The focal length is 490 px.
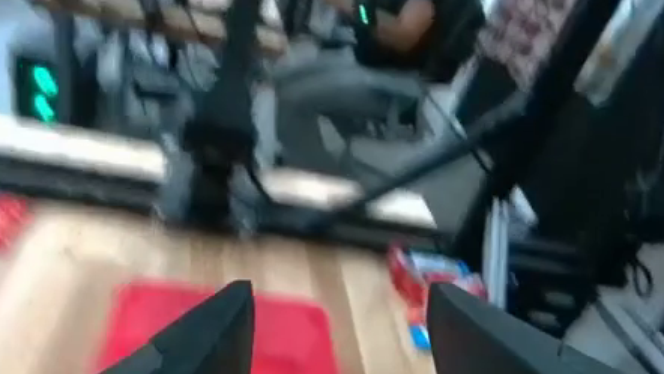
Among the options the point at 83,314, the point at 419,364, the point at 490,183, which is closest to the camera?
the point at 83,314

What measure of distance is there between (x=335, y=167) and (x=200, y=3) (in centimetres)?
77.8

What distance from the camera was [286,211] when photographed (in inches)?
25.64

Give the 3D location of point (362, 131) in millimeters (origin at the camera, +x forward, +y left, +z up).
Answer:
(2182, -132, 241)

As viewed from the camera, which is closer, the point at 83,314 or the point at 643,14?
the point at 83,314

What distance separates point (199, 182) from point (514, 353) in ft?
1.801

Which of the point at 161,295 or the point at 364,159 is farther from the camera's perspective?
the point at 364,159

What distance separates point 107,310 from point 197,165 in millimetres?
204

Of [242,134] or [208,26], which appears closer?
[242,134]

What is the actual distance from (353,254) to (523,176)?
0.237 m

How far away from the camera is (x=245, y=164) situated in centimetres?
59.0

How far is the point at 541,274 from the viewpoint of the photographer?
0.720 m

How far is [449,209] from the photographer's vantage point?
77.9 cm

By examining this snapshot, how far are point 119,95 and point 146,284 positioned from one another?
7.236 feet

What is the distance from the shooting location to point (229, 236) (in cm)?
60.2

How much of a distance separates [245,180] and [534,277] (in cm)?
44.0

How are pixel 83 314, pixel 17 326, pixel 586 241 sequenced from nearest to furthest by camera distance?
pixel 17 326, pixel 83 314, pixel 586 241

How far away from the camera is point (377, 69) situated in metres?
2.047

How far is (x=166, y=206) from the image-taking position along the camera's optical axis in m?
0.581

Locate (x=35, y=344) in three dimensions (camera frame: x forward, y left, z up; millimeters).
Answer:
(395, 257, -136)

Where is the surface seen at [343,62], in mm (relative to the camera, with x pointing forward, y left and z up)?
(2071, -43, 515)

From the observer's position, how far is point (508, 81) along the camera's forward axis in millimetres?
3460

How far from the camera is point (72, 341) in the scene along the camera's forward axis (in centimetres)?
40.7
